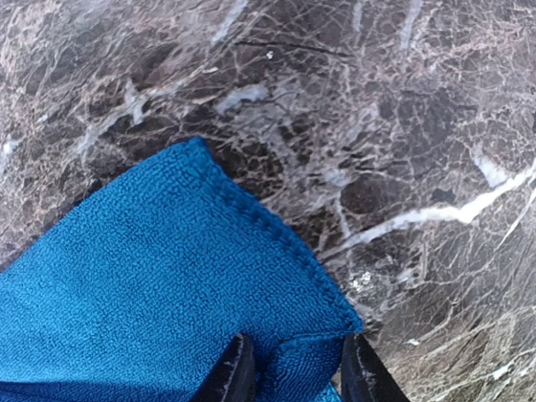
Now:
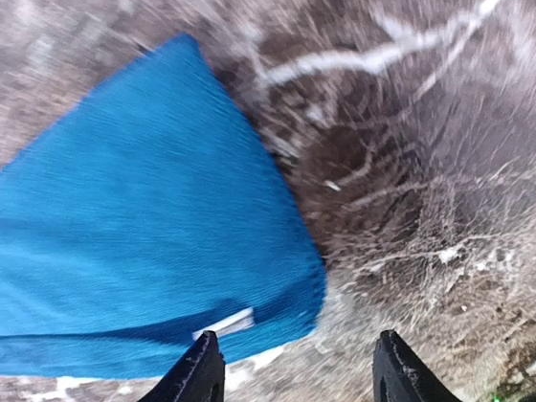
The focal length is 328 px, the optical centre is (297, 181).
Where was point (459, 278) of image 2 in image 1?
[506, 386]
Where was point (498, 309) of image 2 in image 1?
[529, 399]
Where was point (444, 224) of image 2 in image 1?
[502, 350]
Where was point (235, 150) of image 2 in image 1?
[313, 324]
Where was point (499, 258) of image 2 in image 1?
out of view
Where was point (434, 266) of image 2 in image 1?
[487, 384]
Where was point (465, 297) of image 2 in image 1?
[507, 398]
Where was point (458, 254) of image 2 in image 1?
[508, 369]
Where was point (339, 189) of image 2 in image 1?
[419, 343]
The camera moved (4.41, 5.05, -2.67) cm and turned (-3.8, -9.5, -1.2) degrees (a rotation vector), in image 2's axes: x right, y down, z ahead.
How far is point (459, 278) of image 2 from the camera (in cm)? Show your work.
In image 1: (506, 386)
Lens distortion: too large to triangulate
Depth ≈ 12.9 cm
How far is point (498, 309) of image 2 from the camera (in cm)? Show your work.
In image 1: (529, 399)
Lens distortion: too large to triangulate
Depth ≈ 13.0 cm
